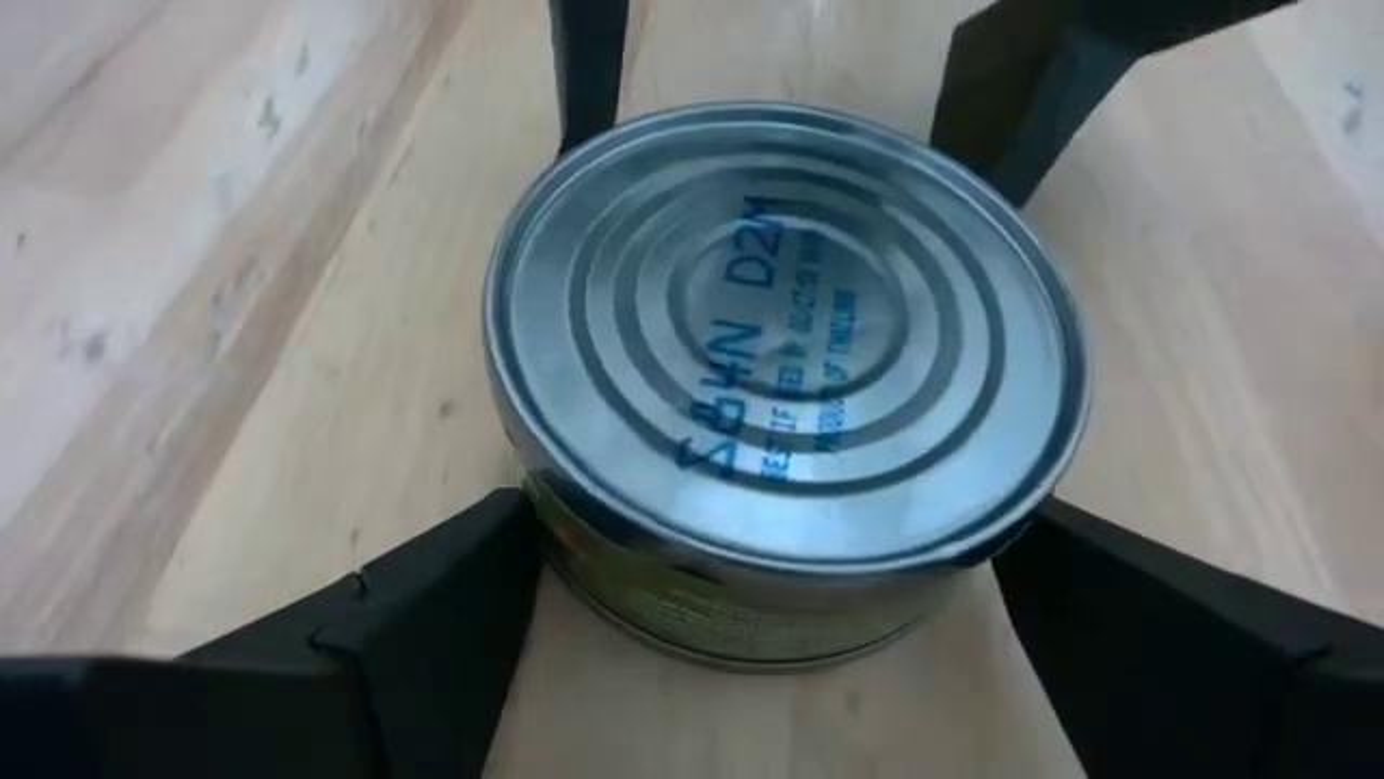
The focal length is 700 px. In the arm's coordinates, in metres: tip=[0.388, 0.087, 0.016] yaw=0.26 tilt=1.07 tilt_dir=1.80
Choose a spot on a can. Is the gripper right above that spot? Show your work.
Can: at (786, 345)
Spot straight below the gripper: (763, 511)
Error right in the image ≈ -0.002 m
Error up in the image ≈ 0.005 m
Image right, in the arm's axes = (cos(yaw), sin(yaw)) = (cos(0.26), sin(0.26)) = (0.966, 0.257)
Image up, in the arm's axes = (-sin(yaw), cos(yaw)) = (-0.257, 0.966)
Move = error right × image right + error up × image up = -0.002 × (0.966, 0.257) + 0.005 × (-0.257, 0.966) = (-0.003, 0.004) m
Goal = tip + move = (0.388, 0.087) + (-0.003, 0.004) = (0.385, 0.091) m
Length of the move = √((-0.003)² + 0.004²) = 0.005 m
Lined up (within 0.02 m)? 0.005 < 0.02, so yes
